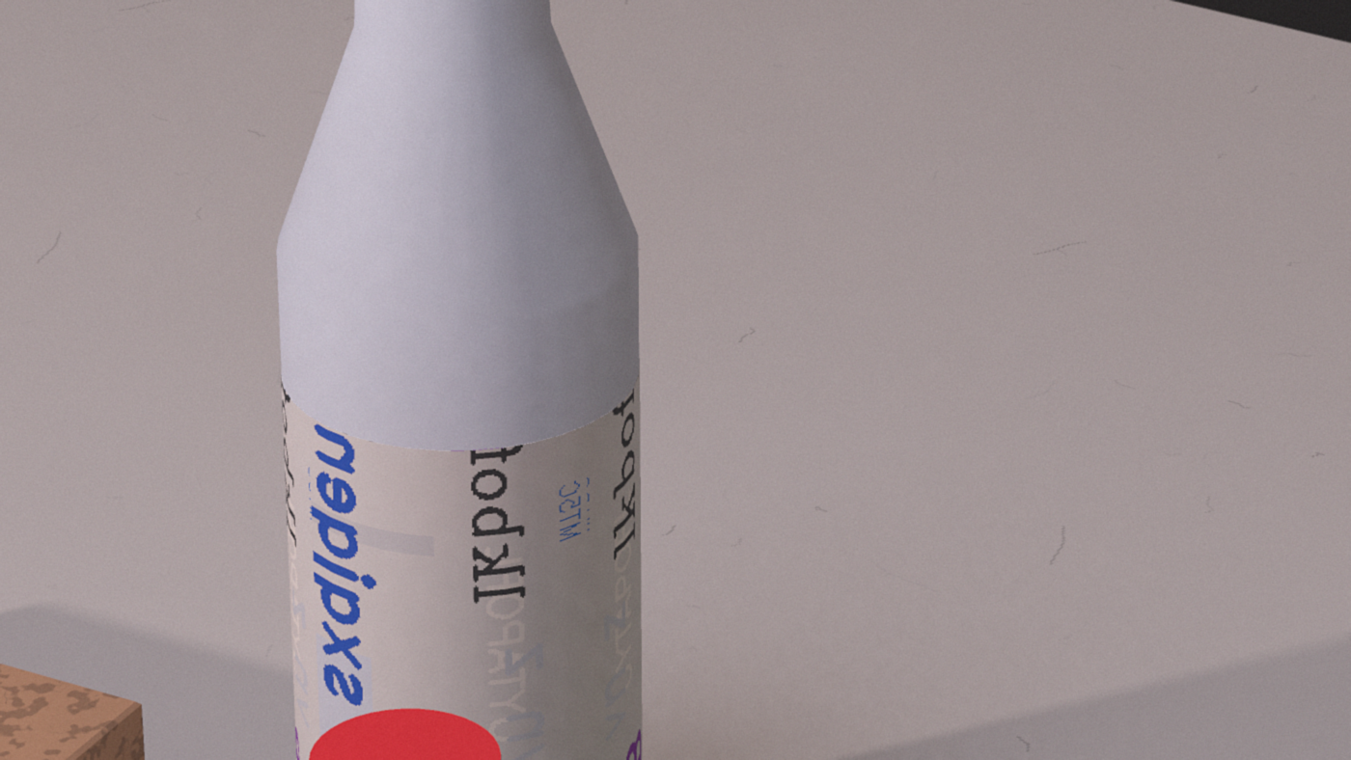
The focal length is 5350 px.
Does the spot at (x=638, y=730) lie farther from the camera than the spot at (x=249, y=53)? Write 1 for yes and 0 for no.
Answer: 0
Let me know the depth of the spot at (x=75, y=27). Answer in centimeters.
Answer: 131.3
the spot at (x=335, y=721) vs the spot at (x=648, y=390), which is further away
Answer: spot at (x=648, y=390)
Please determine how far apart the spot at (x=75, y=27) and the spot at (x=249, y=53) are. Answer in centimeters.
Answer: 4.7
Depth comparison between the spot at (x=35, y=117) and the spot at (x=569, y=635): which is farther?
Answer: spot at (x=35, y=117)
